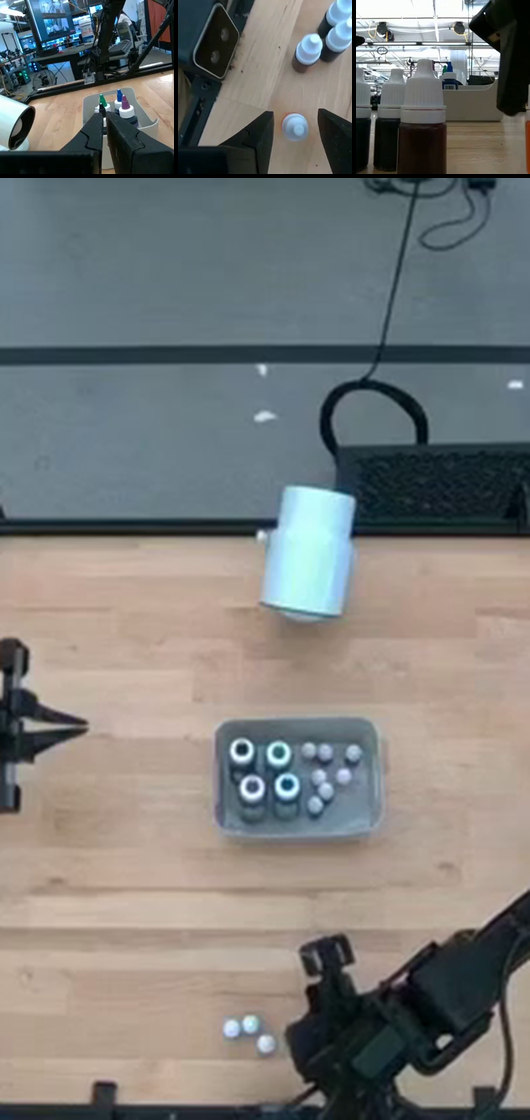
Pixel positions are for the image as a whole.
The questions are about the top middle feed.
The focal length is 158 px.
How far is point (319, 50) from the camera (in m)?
0.103
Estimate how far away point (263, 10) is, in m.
0.151
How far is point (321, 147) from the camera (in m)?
0.130
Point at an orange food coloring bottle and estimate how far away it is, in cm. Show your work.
Pixel: (294, 127)
Edges: (282, 127), (308, 127)
Size in pixels = 308 - 282 = 26 px
Real size ≈ 1.8 cm
Depth = focal length * real size / size in pixels = 158 * 1.8 / 26 = 10.9 cm
